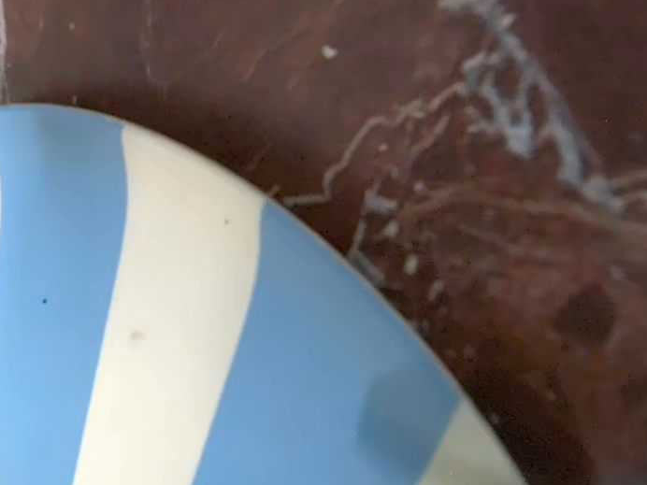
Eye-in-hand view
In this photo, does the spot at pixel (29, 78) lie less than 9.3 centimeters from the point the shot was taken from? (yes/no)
no
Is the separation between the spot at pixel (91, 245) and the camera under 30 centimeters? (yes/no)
yes
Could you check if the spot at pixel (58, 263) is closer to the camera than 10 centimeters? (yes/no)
no
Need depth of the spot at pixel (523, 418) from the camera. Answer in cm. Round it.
approx. 11 centimeters
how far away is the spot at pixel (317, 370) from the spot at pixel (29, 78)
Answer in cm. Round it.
approx. 8 centimeters
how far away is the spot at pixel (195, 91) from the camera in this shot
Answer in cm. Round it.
approx. 11 centimeters
